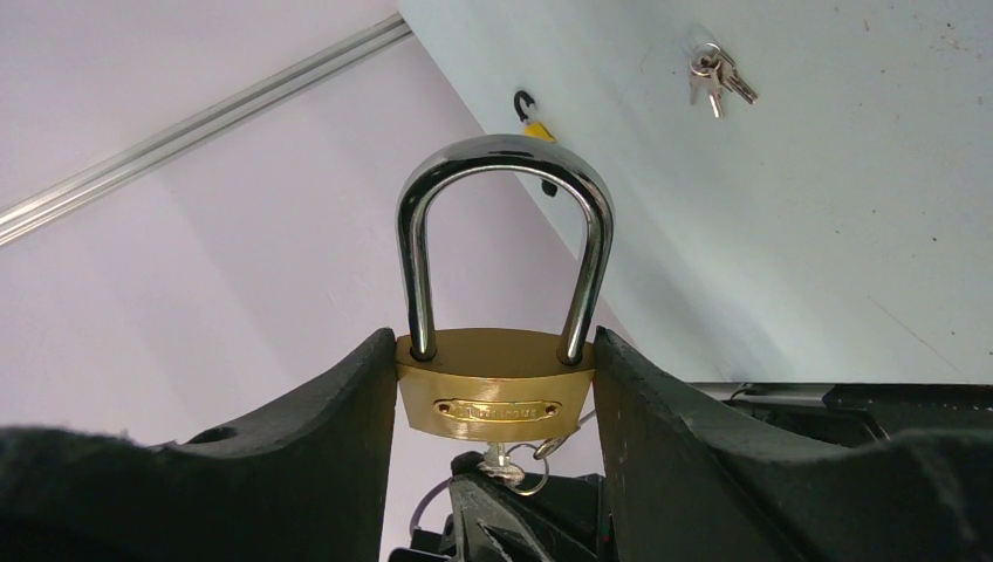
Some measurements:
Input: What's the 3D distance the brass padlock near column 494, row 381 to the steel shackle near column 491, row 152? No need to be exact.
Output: 2 inches.
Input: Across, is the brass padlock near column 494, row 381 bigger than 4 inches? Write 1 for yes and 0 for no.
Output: 0
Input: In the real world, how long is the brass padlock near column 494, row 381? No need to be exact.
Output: 3 inches.
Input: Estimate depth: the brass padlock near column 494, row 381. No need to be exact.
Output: 5 inches.
